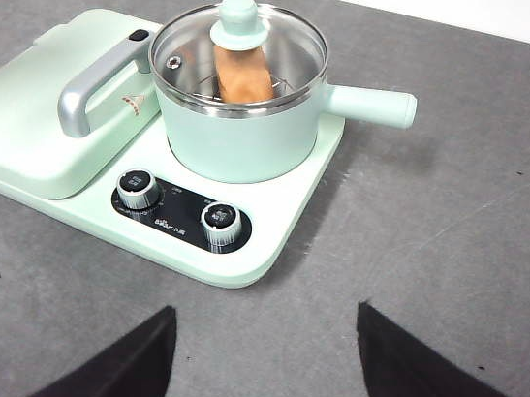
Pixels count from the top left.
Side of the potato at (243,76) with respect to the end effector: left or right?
Left.

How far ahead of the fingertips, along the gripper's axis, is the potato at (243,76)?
0.296 metres.

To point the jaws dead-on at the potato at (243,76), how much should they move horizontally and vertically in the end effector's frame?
Left 0.019 metres; up 0.047 metres.

